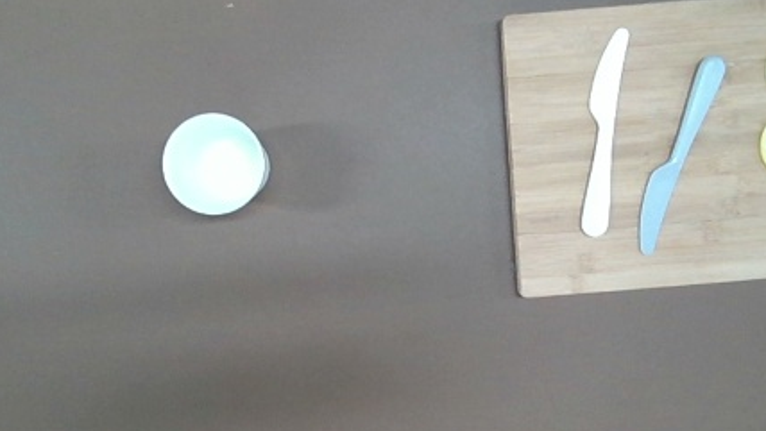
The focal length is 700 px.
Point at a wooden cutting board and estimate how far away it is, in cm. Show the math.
Location: (738, 224)
Opposite edges: (696, 0), (718, 281)
Span in pixels = √((718 − 696)² + (281 − 0)²) = 282 px
Physical span ≈ 23.9 cm
Depth = focal length × physical span ÷ span in pixels = 700 × 23.9 ÷ 282 = 59.3 cm
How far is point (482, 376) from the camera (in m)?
0.617
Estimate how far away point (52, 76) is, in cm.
59.3
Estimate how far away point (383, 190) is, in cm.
60.1
